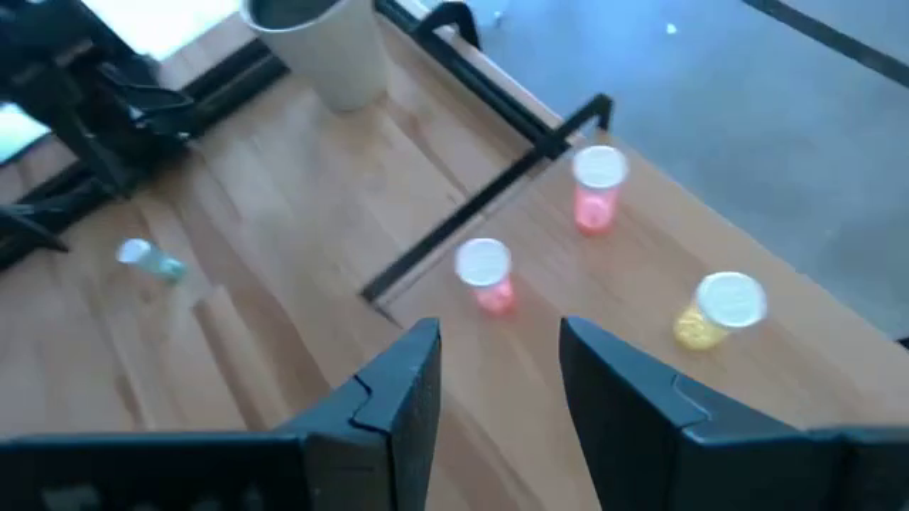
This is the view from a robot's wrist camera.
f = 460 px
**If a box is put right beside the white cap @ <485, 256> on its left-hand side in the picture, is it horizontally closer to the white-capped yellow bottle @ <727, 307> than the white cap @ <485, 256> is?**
no

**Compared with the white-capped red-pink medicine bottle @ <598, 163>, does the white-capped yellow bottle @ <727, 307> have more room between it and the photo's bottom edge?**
no

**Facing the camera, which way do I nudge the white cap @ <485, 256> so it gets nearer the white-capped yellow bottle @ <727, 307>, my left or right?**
left

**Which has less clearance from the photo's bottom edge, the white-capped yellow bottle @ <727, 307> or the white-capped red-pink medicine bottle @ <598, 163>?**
the white-capped yellow bottle

